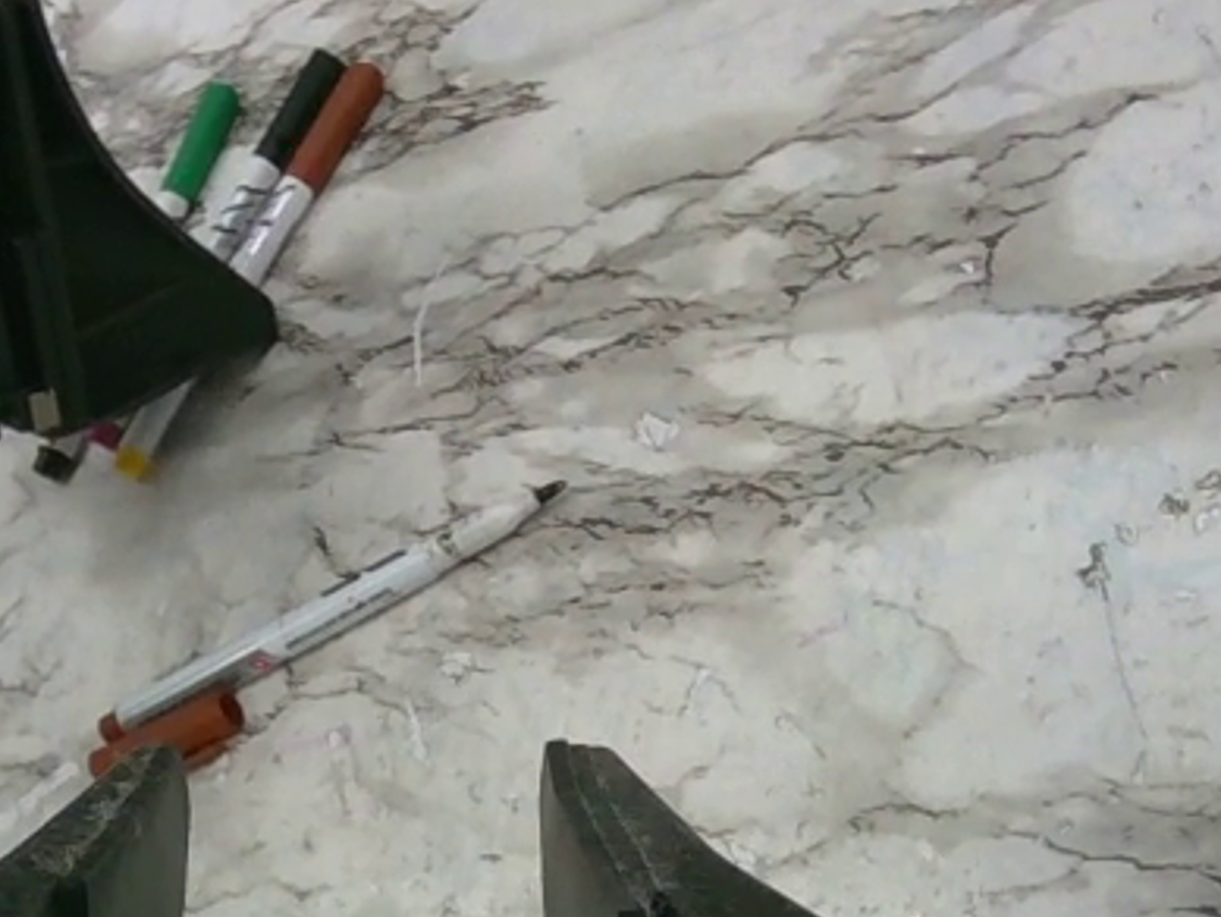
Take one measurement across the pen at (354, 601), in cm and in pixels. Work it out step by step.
True size ≈ 13.0 cm
Edge pixels: (106, 734), (560, 491)
Size in pixels = sqrt((560 - 106)^2 + (734 - 491)^2) = 515 px
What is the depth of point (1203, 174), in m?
0.26
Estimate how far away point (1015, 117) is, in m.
0.29
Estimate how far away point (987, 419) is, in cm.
26.4
